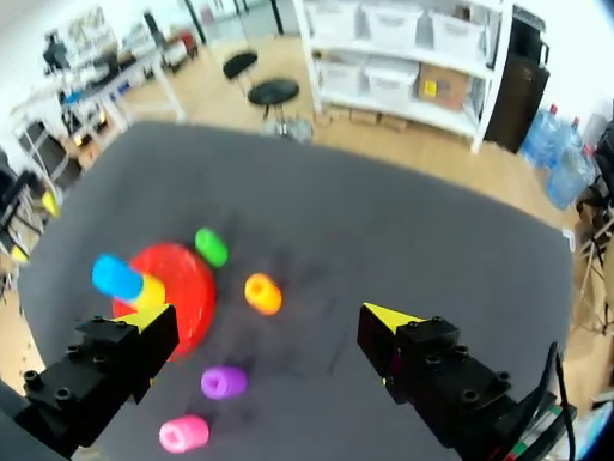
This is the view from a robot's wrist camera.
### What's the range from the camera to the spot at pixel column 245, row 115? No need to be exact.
Approx. 177 centimetres.

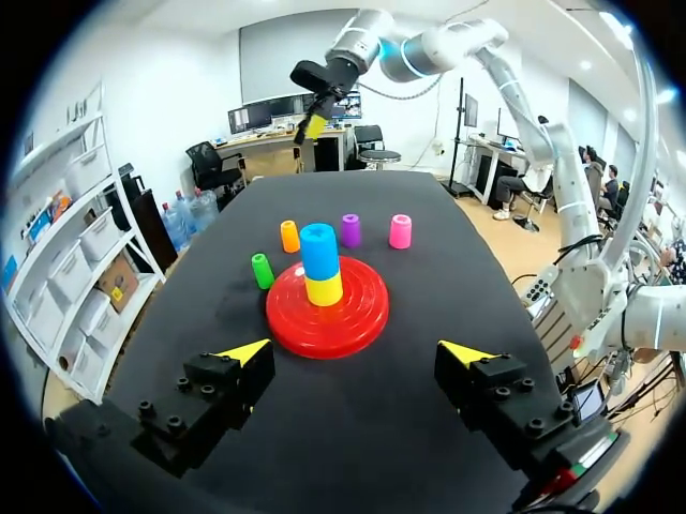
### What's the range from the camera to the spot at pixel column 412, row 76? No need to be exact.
Approx. 34 centimetres.

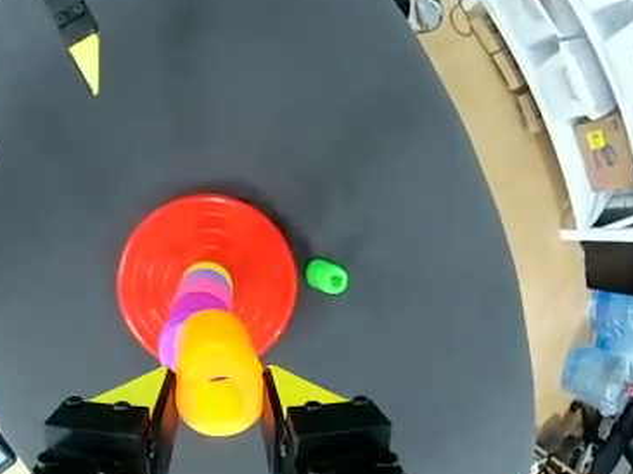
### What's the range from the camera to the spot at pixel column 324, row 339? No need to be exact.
Approx. 37 centimetres.

